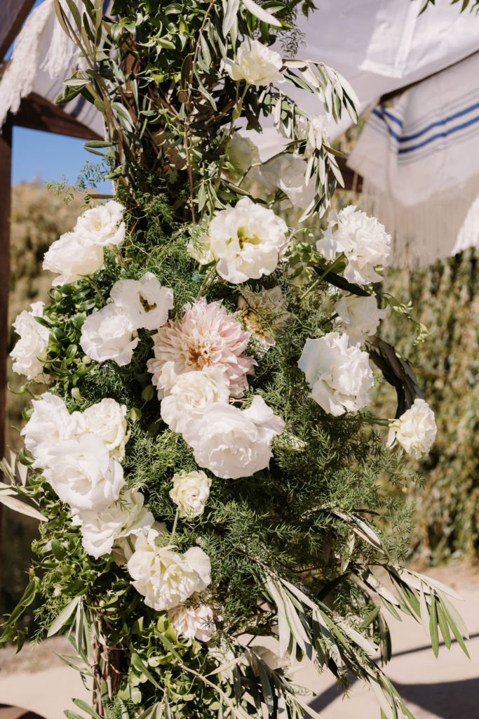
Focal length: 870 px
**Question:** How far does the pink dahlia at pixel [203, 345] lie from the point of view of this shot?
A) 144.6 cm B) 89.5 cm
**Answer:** B)

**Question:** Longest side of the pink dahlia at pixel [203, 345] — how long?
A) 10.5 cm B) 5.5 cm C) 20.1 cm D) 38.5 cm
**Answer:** A)

